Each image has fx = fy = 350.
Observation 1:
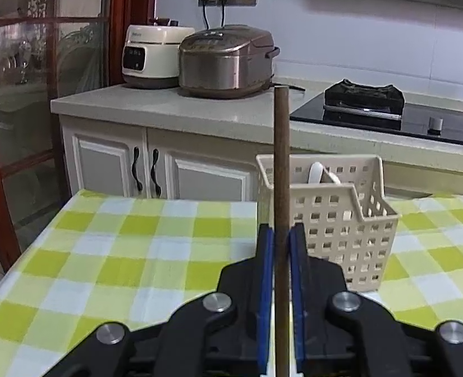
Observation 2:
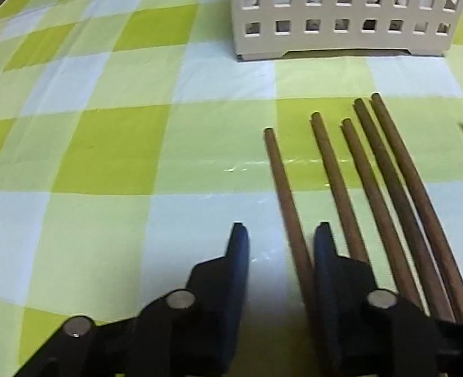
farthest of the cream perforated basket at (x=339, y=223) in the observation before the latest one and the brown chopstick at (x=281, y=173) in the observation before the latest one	cream perforated basket
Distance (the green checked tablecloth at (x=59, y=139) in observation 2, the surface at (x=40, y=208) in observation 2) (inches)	1.7
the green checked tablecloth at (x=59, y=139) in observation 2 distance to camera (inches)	7.0
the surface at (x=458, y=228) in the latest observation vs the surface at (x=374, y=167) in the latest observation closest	surface at (x=458, y=228) in the latest observation
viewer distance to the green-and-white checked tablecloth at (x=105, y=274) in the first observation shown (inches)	16.2
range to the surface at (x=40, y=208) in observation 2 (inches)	6.1
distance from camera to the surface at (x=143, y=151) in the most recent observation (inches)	6.6
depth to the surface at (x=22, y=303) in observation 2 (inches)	5.1
